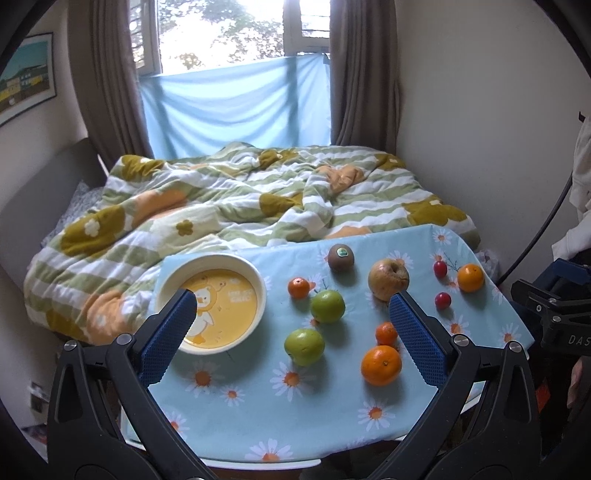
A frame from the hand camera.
- When handing tools across in bottom-to-top image order, which of the kiwi or the big orange @ 380,364 passes over first?
- the big orange
- Suppose one were moved onto the camera's line of sight to the other, both keeping their distances. Which of the big orange @ 380,364 or the kiwi would be blocked?
- the kiwi
- To crop the kiwi out of the photo while keeping the big orange @ 380,364, which edge should you trim from: bottom or top?
- top
